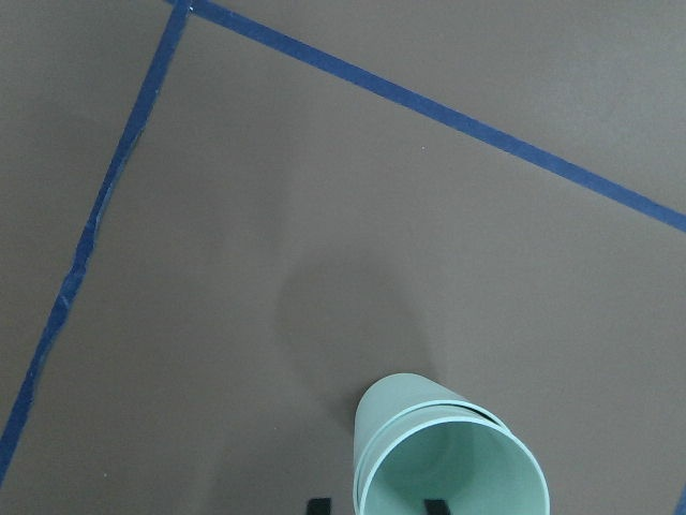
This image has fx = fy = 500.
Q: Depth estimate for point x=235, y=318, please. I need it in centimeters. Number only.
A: 28.5
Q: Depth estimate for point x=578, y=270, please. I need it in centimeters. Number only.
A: 30.2
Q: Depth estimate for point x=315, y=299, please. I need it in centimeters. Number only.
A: 28.9
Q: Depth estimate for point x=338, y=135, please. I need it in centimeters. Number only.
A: 28.6
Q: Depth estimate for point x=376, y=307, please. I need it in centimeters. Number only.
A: 29.2
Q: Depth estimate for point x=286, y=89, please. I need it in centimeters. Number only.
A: 28.2
